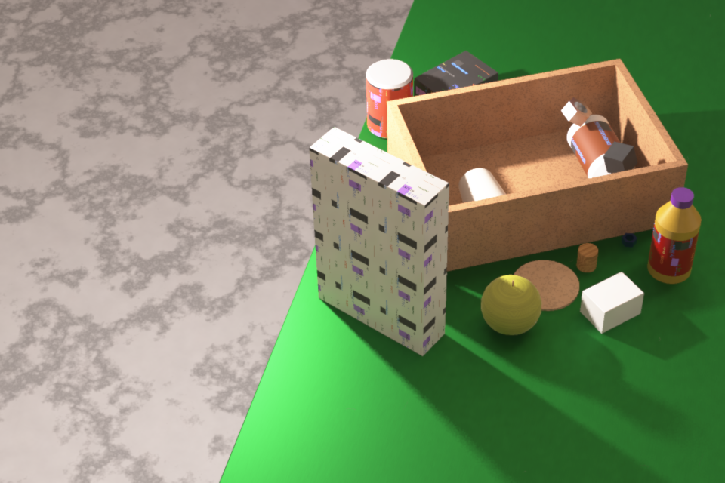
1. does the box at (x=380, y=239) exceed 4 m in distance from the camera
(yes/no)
no
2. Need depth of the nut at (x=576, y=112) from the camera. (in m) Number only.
2.19
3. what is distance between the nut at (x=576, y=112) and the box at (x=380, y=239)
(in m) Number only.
0.47
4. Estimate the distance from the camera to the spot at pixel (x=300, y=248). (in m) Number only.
3.44
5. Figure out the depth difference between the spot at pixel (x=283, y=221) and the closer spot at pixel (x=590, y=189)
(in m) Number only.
1.45
